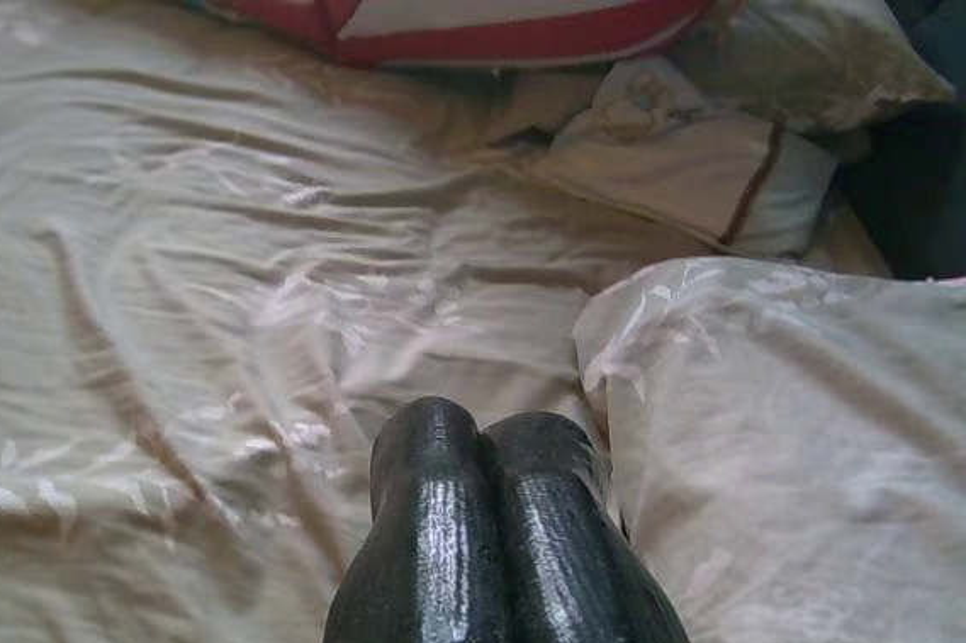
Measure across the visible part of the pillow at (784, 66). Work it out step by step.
Real span ≈ 24.4 cm
Edge pixels: (676, 66), (926, 66)
Span in pixels = 926 − 676 = 250 px
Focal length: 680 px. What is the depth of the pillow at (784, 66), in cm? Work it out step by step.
Distance from the camera = focal length × real span / span in pixels = 680 × 24.4 / 250 = 66.4 cm
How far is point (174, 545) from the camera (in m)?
0.381
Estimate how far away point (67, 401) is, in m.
0.440
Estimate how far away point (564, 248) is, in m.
0.650
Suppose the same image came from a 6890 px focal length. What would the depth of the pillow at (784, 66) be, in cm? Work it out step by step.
Distance from the camera = focal length × real span / span in pixels = 6890 × 24.4 / 250 = 672.5 cm
